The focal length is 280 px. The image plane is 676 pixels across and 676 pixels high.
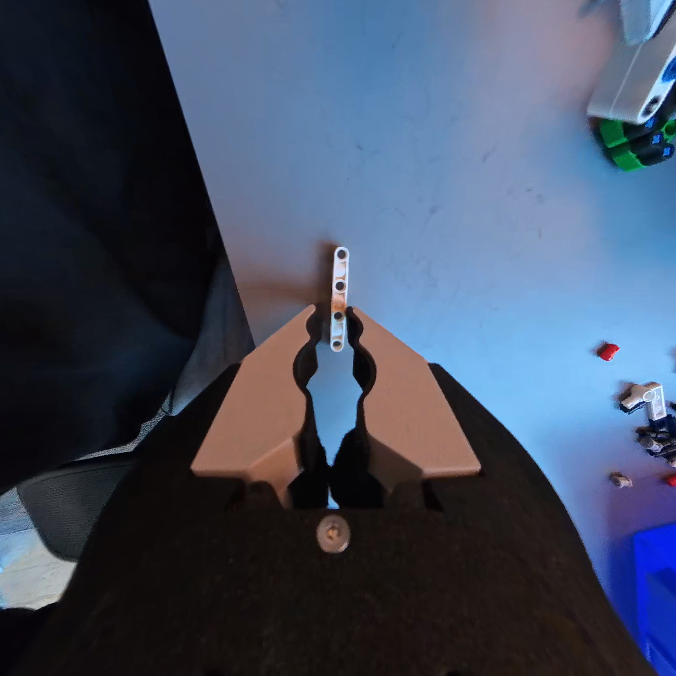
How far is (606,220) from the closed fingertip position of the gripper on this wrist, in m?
0.15

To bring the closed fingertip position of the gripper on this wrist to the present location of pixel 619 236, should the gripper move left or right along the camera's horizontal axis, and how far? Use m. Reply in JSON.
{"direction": "right", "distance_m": 0.154}

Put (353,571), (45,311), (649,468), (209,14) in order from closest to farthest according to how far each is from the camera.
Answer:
(353,571), (209,14), (45,311), (649,468)

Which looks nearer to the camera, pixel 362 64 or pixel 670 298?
pixel 362 64

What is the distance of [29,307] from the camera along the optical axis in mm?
143

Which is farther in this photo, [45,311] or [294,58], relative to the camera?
[45,311]

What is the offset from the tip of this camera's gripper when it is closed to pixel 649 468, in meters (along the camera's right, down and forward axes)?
(0.215, 0.105, 0.043)

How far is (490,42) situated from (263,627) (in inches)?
8.40

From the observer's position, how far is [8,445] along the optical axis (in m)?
0.15

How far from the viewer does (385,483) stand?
0.07 meters

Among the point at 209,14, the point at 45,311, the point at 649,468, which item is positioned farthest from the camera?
the point at 649,468

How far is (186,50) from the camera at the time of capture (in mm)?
127

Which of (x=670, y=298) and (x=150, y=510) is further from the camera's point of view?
(x=670, y=298)

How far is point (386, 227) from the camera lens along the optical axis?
0.491 ft

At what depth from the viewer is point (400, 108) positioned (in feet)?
0.45

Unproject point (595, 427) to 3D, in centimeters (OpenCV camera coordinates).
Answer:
(16.8, 5.9, 18.6)

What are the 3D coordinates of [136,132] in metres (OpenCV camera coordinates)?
(-0.119, -0.122, 0.168)

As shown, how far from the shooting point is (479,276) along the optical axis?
0.519 feet

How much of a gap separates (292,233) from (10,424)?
0.18m

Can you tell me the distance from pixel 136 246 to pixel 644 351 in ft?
1.08

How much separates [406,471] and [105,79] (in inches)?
8.94

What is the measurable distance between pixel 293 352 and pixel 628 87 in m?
0.13

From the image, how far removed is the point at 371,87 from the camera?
0.13 m

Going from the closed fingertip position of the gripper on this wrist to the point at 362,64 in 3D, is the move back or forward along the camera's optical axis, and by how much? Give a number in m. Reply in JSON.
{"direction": "back", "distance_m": 0.022}

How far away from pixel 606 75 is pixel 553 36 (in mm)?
80

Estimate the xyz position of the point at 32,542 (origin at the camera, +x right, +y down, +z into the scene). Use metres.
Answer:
(-1.159, 0.776, 1.075)

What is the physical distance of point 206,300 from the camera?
25.3 cm
